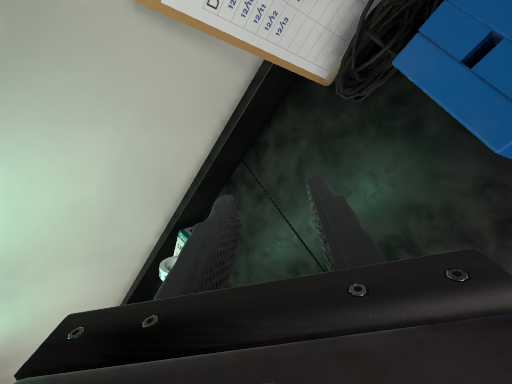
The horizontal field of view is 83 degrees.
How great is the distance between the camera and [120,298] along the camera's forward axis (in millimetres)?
950

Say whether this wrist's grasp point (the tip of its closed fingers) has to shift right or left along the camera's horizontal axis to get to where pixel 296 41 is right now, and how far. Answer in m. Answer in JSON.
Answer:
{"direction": "right", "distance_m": 0.043}

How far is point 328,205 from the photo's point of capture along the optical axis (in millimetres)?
133

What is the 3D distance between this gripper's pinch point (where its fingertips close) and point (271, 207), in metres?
0.41

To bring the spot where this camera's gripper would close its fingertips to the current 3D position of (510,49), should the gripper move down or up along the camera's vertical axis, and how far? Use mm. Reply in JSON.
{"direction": "up", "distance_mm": 123}

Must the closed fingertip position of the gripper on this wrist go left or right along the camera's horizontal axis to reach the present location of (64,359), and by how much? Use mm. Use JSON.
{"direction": "left", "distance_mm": 55}

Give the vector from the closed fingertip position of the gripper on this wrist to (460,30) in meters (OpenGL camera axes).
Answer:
(0.173, 0.152, -0.073)

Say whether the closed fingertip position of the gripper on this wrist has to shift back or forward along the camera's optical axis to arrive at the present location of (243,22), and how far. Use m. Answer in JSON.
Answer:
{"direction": "forward", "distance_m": 0.147}

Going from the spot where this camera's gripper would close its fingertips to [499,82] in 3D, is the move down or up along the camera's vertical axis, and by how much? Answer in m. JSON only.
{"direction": "up", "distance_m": 0.099}

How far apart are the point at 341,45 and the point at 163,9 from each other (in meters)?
0.25

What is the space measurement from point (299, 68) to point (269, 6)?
10.6 cm

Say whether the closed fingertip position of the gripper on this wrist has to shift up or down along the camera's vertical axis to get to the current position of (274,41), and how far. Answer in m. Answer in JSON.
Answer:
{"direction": "up", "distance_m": 0.199}

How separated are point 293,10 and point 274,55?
57 mm

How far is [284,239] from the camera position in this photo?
0.58 metres

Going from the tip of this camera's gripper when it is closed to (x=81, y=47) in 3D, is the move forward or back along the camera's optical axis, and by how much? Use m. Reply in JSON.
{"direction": "forward", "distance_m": 0.107}

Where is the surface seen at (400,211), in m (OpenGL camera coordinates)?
(0.214, -0.029, -0.427)

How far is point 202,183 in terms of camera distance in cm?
60.8

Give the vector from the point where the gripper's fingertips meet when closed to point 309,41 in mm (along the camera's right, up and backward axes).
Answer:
(61, 210, -203)

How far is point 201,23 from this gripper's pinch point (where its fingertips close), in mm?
242

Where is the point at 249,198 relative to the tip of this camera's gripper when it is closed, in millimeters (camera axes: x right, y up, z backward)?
(-25, -7, -445)
